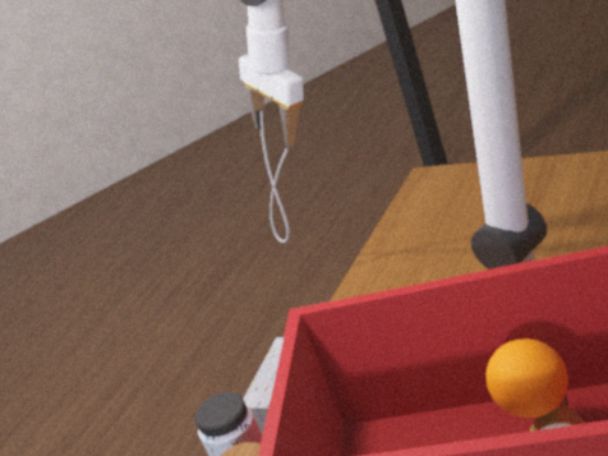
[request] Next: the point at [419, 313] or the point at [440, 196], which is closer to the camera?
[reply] point at [419, 313]
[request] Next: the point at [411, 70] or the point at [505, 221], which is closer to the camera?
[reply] point at [505, 221]
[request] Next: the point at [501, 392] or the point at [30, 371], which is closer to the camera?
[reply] point at [501, 392]
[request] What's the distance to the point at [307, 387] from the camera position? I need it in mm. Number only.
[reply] 952
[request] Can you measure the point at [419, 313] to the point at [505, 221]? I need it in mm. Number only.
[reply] 161
